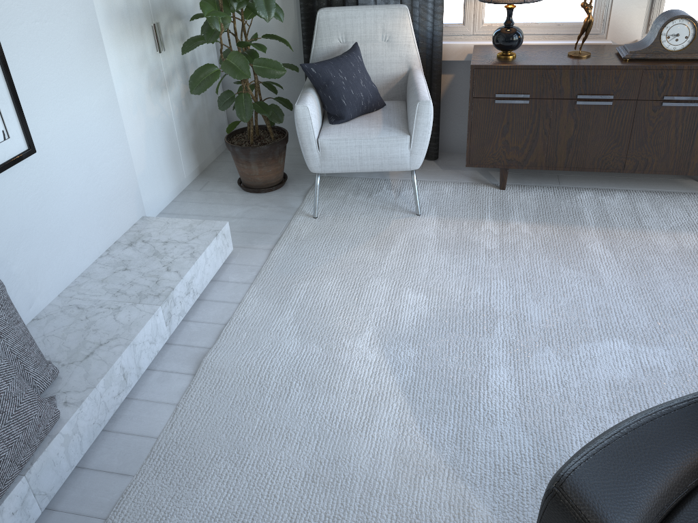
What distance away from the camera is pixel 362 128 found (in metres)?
2.63

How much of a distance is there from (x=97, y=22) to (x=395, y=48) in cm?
133

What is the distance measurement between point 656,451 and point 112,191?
1997mm

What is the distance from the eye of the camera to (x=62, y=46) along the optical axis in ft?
6.55

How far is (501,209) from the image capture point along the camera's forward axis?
2.74 m

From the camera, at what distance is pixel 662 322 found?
1.99 meters

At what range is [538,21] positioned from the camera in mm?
2954

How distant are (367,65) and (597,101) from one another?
1053 millimetres

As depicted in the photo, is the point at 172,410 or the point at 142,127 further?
the point at 142,127

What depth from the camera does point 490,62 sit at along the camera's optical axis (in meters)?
2.64

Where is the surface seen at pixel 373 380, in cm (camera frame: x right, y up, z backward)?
(8, -43, -183)

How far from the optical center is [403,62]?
114 inches

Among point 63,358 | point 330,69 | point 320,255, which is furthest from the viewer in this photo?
point 330,69

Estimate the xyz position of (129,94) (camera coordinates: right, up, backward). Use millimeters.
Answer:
(-932, 609, -2570)

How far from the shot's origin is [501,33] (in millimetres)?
2615

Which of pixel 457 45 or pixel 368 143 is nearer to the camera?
pixel 368 143

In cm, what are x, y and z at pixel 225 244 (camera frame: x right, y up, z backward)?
(-50, -3, -245)

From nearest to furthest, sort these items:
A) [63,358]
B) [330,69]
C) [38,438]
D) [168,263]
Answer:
1. [38,438]
2. [63,358]
3. [168,263]
4. [330,69]

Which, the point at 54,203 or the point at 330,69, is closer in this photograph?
the point at 54,203

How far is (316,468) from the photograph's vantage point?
5.13 ft

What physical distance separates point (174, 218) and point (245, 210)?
1.46 feet

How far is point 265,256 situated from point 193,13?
4.65 ft

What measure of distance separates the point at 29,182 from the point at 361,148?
1279 millimetres
